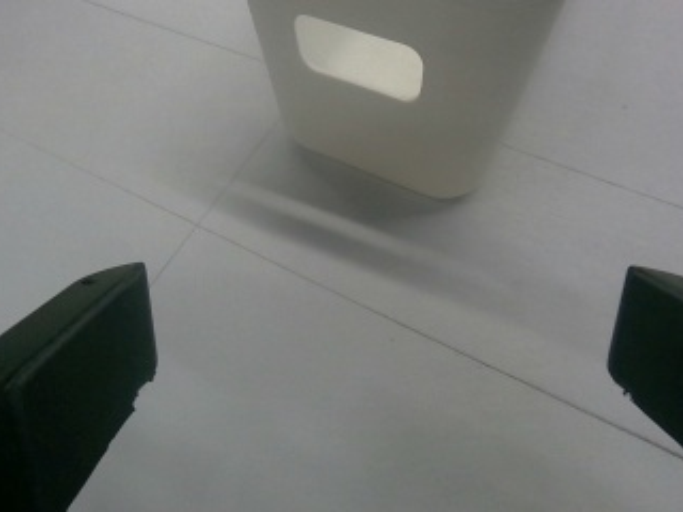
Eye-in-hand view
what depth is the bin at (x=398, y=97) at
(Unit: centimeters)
About 14.1 centimeters.
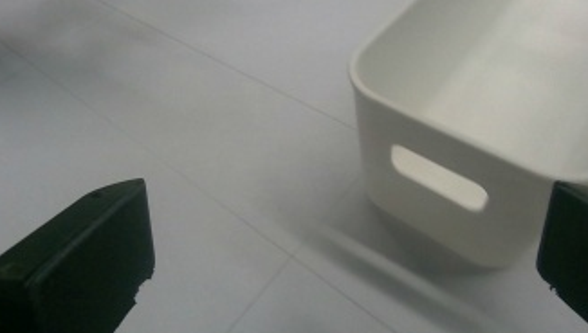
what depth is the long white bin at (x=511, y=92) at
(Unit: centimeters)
About 25.2 centimeters.
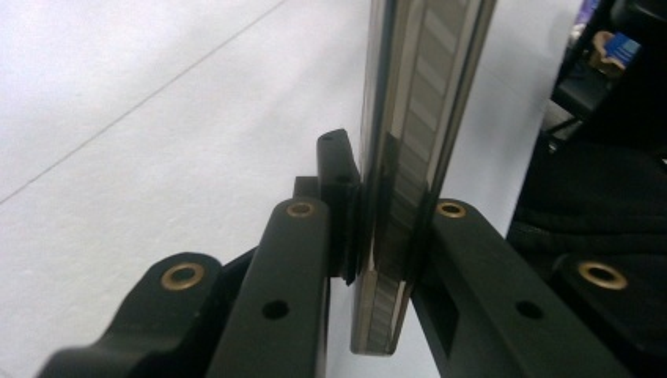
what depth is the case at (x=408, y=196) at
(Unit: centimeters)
About 7.1 centimeters.
